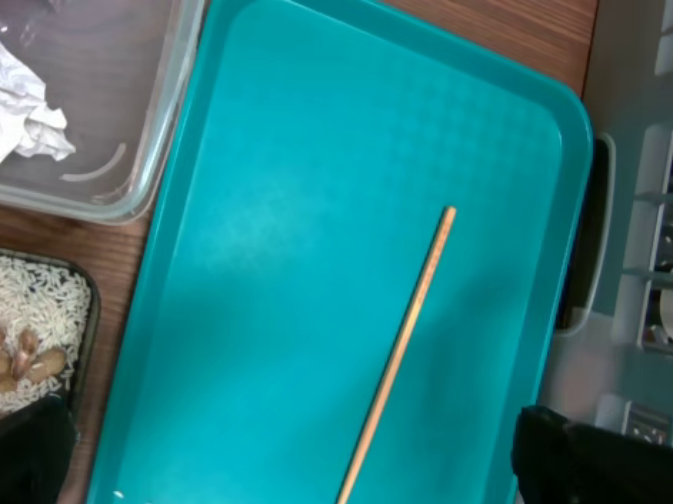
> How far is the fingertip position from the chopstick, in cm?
27.3 centimetres
